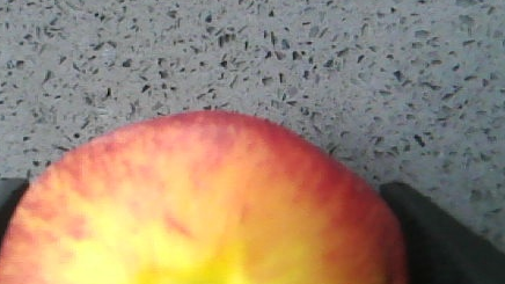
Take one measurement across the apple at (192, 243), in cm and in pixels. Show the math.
Real size ≈ 6.4 cm
Endpoints: (2, 243), (402, 243)
Size in the image = 402 - 2 = 400 px
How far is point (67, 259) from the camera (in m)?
0.082
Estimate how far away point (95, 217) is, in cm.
8.3
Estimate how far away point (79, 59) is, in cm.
14.8
